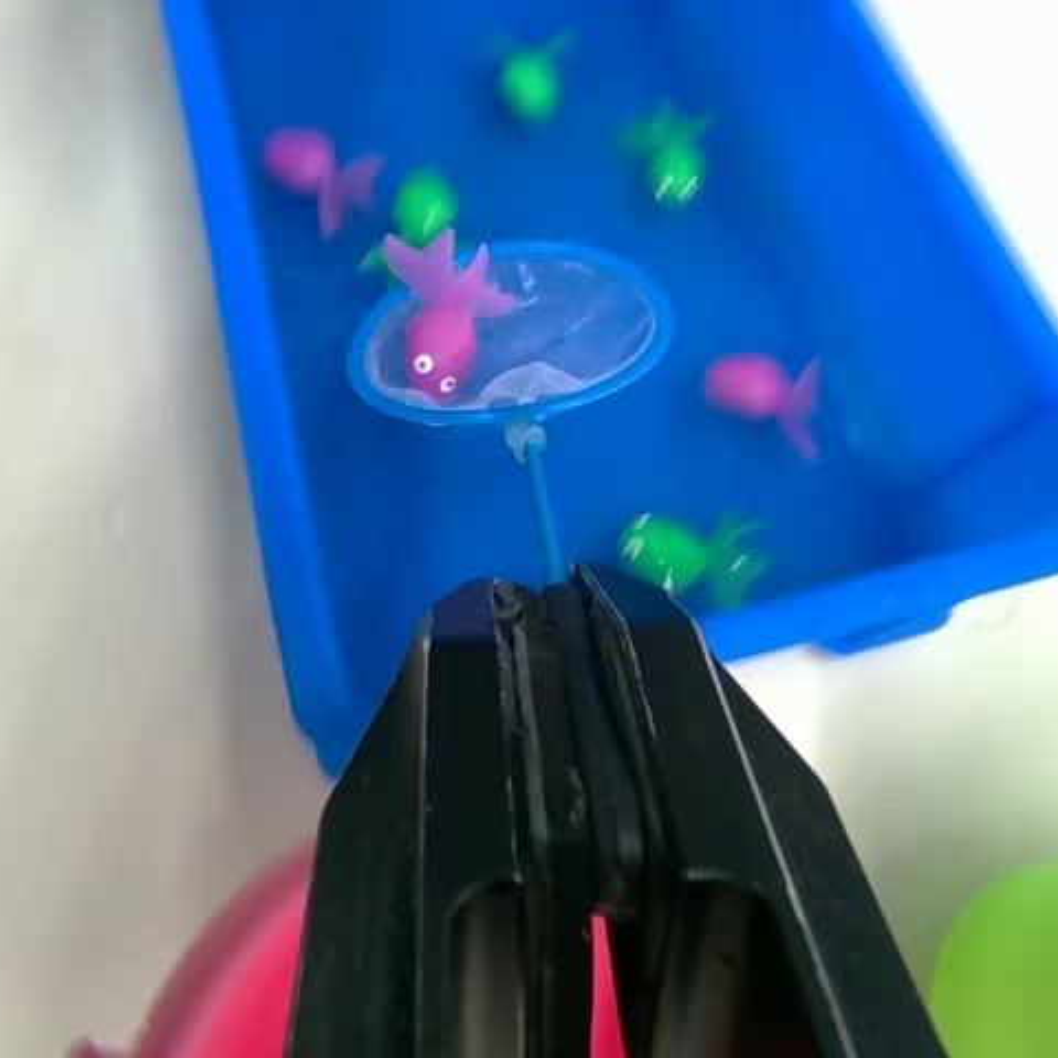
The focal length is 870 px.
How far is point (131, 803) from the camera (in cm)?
20.9
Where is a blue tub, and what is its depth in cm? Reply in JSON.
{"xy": [975, 472], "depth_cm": 23.2}
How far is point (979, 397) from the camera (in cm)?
22.7
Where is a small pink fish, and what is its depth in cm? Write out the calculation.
Location: (300, 155)
Edge pixels: (292, 129), (356, 204)
Span in the image = sqrt((356 - 292)^2 + (204 - 129)^2) = 99 px
Real span: about 3.2 cm
Distance from the camera = focal length * real span / span in the image = 870 * 3.2 / 99 = 28.1 cm
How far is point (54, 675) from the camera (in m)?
0.216
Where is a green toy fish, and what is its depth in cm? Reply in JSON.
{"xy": [662, 549], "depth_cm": 23.3}
